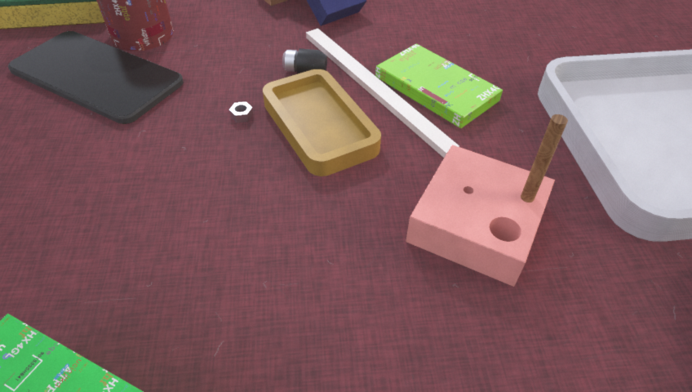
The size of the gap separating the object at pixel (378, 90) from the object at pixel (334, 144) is 1.0 inches.
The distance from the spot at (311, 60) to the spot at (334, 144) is 3.9 inches.
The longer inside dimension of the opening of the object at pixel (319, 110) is 3.6 inches.
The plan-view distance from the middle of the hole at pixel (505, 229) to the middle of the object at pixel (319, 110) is 6.9 inches.
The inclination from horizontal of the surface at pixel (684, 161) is 0°.
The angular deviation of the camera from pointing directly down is 42°.
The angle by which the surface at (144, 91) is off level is 0°.
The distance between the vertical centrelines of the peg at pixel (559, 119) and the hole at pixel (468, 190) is 1.5 inches.
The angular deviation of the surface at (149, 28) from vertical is 0°.
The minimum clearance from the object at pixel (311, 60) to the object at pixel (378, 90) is 0.5 inches.
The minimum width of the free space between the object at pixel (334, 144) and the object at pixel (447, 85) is 1.8 inches.
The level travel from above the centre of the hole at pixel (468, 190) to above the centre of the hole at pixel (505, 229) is 1.5 inches.
